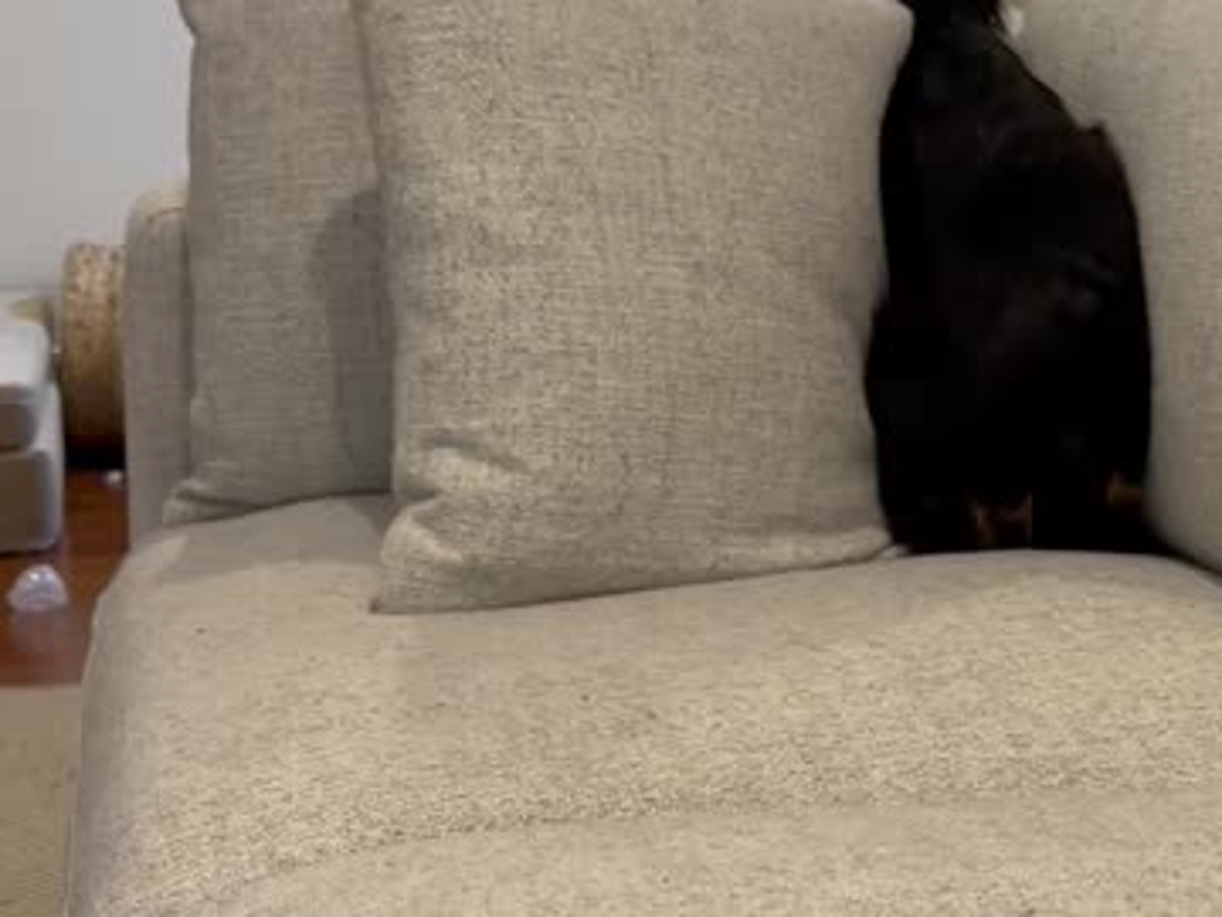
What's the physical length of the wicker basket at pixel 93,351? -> about 0.33 m
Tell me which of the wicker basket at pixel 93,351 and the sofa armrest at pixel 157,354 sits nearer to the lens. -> the sofa armrest
